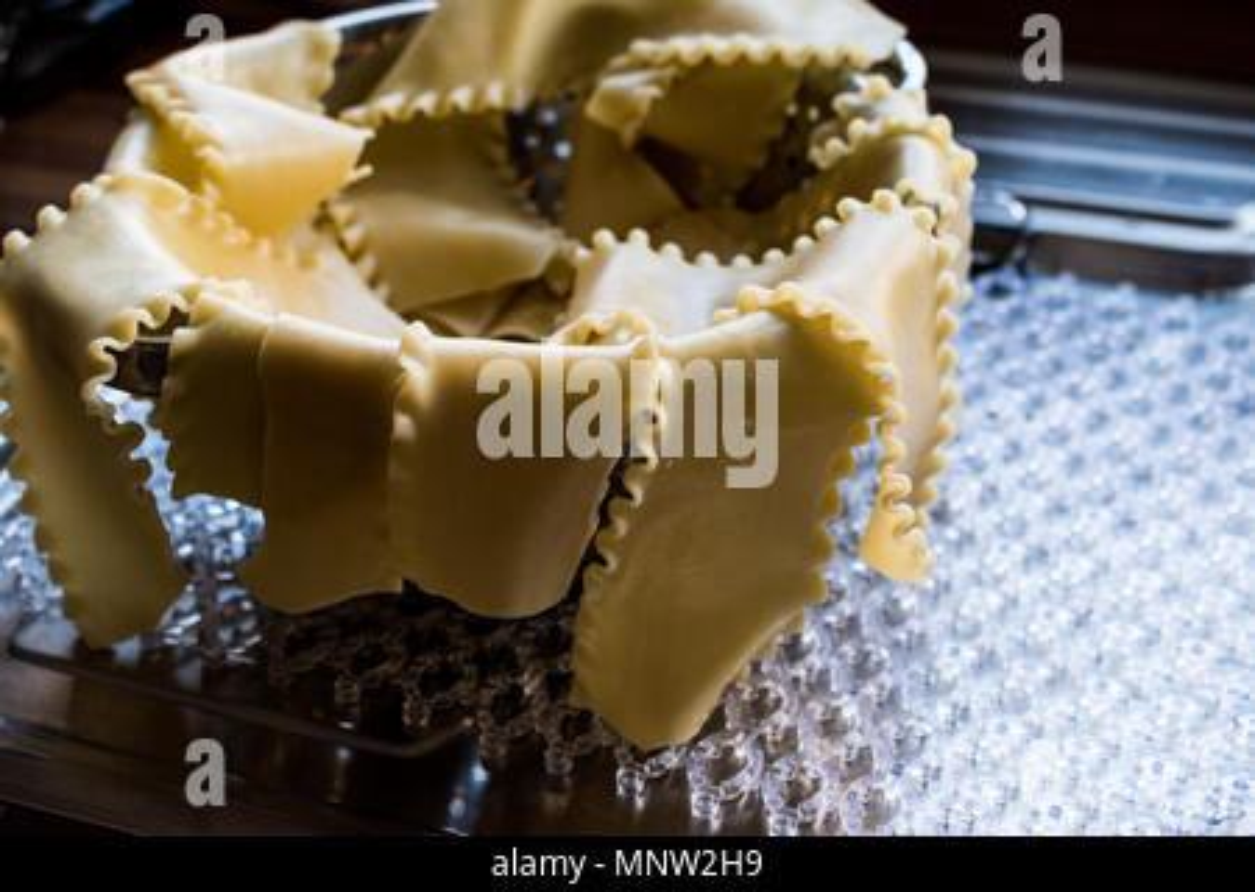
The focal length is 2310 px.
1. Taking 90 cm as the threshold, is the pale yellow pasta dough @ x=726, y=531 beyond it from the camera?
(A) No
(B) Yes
A
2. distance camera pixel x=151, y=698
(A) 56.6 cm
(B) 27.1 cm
A
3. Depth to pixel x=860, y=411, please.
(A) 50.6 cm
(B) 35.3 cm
A
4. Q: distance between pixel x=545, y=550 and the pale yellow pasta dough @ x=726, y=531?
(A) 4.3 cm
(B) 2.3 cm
A
